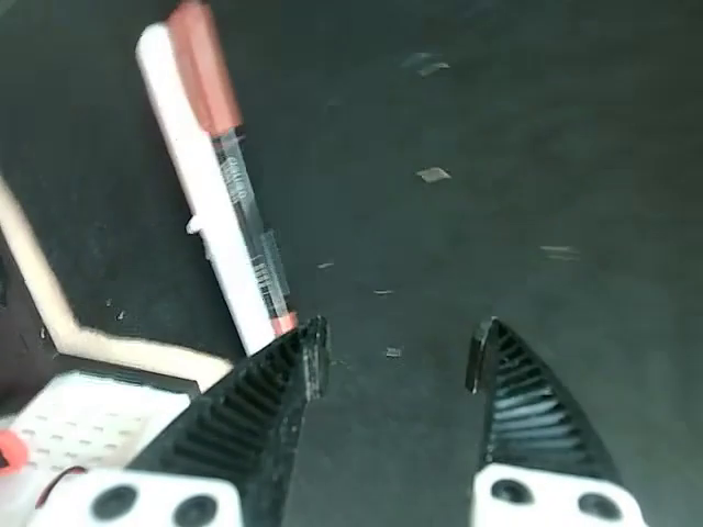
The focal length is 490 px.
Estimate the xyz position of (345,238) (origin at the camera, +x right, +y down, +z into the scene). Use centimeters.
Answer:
(-0.8, -1.0, 20.4)

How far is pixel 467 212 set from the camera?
0.204 m

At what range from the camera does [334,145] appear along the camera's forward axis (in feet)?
0.630

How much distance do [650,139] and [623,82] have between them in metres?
0.026

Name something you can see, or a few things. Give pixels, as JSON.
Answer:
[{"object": "red-capped pen", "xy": [237, 166]}]

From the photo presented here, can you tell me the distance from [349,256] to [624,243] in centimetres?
11.7

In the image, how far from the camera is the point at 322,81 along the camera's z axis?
0.601 ft

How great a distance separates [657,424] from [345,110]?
0.217m

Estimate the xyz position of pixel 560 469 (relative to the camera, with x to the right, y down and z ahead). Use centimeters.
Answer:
(3.3, 3.5, 8.5)

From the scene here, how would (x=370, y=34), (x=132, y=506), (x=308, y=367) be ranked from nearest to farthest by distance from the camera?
1. (x=132, y=506)
2. (x=308, y=367)
3. (x=370, y=34)

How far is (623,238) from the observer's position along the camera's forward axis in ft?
0.695

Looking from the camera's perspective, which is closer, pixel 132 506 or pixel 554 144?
pixel 132 506

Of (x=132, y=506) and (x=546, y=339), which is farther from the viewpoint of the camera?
(x=546, y=339)

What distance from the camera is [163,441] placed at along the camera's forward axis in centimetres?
8.8

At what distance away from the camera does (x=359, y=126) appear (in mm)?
190

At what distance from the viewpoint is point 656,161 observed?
201 millimetres

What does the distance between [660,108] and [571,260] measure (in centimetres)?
6.8

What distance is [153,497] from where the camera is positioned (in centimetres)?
7.2
